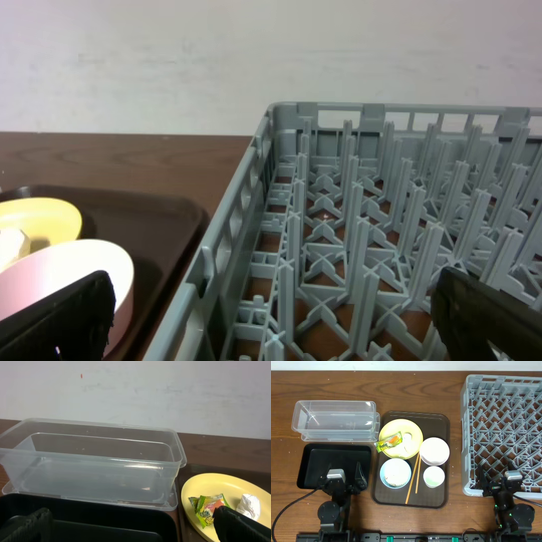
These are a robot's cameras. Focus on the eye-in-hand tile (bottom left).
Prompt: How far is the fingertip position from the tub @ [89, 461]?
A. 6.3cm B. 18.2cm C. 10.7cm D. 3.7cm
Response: B. 18.2cm

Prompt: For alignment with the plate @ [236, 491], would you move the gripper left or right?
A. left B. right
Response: B. right

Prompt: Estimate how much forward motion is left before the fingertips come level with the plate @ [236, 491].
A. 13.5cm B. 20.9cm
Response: B. 20.9cm

